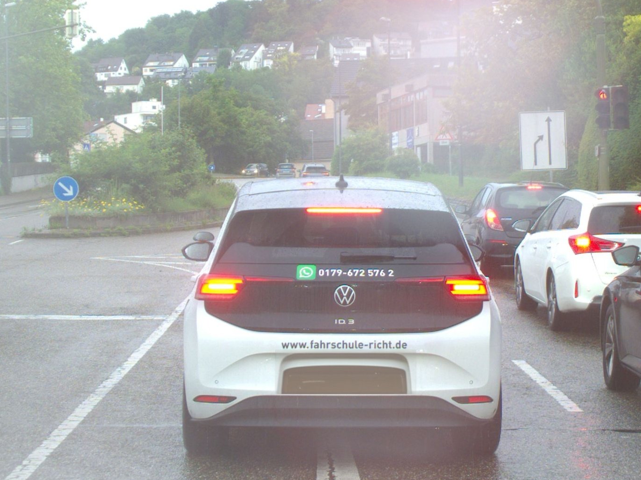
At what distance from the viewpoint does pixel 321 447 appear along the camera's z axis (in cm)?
842

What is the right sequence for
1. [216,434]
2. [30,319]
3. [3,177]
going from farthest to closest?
[3,177], [30,319], [216,434]

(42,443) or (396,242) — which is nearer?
(396,242)

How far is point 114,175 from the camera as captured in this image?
40.7 m

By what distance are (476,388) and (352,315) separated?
753 millimetres

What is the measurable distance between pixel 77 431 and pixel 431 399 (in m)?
2.65

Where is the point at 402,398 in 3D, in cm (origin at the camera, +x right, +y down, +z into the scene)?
(42, 81, 829)

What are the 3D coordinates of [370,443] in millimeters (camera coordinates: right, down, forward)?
(264, 1069, 8507)

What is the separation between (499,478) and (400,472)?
1.69 ft

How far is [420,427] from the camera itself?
8.28 m

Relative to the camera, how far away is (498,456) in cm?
843

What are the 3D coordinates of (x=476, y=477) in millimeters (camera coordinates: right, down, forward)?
(815, 1236, 8397)

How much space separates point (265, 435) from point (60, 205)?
106ft

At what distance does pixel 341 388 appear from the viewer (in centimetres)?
826

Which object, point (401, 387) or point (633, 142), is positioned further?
point (633, 142)

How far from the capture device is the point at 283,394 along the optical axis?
8301mm

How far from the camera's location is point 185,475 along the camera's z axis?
8395 mm

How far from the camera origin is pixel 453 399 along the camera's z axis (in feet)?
27.3

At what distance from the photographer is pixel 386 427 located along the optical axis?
8302 millimetres

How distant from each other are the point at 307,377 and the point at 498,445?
1.09 metres

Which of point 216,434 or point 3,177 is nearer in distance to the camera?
point 216,434

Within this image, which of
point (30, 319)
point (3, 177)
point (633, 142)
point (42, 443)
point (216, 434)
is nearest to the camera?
point (216, 434)

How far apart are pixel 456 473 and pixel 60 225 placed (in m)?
32.9
